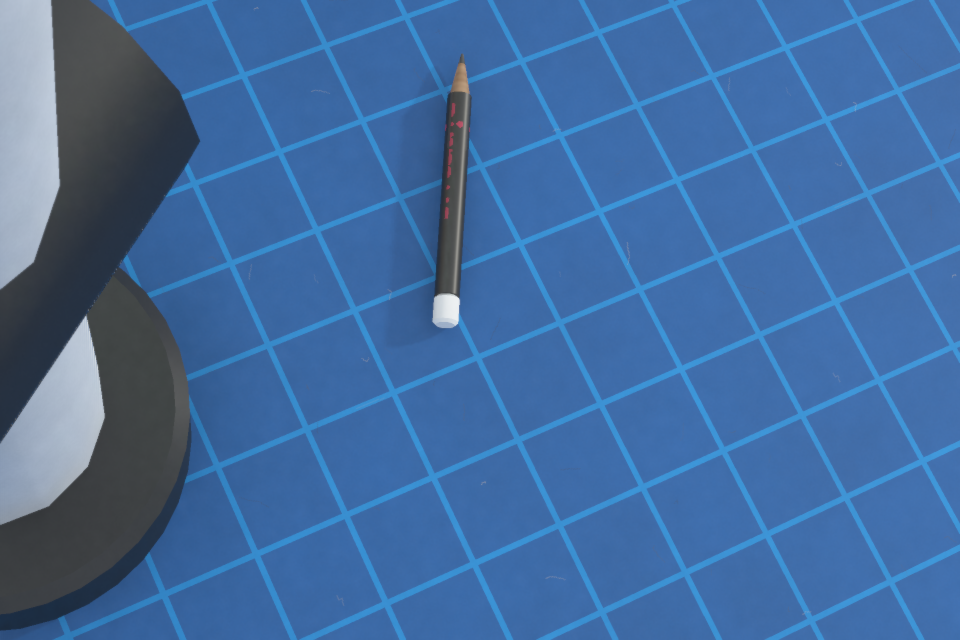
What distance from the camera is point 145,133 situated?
34.9 cm

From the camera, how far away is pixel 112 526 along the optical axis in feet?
1.593

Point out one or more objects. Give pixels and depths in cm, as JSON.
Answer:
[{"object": "pen", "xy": [452, 201], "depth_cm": 56.0}]

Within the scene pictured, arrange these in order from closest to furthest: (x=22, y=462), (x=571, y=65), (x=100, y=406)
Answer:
(x=22, y=462)
(x=100, y=406)
(x=571, y=65)

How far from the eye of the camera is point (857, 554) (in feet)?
1.802

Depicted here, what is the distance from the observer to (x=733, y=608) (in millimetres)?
538

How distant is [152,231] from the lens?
0.551m

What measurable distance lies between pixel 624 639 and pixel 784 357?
0.106m

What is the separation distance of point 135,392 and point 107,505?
0.033m

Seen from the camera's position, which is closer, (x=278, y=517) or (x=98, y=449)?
(x=98, y=449)

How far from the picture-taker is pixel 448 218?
55.8cm

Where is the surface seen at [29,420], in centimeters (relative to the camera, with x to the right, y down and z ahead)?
(-10.5, 2.3, 41.3)

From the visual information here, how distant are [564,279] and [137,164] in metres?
0.235

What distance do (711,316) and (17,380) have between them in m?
0.279

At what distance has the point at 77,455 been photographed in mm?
472

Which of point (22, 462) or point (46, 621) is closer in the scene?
point (22, 462)

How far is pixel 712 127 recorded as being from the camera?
0.590 m

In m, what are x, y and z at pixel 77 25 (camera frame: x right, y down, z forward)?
(-0.077, -0.056, 0.336)
